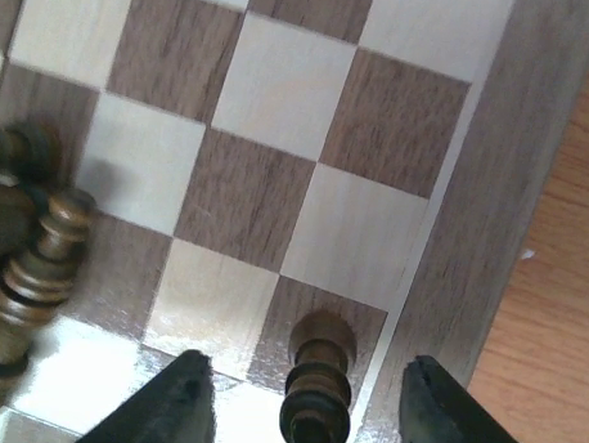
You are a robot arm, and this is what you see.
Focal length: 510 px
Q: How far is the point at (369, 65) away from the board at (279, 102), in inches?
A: 1.0 in
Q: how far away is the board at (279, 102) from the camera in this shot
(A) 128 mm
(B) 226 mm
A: A
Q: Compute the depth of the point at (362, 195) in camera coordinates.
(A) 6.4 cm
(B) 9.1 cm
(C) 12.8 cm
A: C
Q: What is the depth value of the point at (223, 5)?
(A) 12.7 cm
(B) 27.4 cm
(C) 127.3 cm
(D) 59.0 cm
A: A
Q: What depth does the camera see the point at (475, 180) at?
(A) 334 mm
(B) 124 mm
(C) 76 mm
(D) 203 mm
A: B
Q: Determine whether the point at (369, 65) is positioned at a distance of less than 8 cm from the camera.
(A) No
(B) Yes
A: A
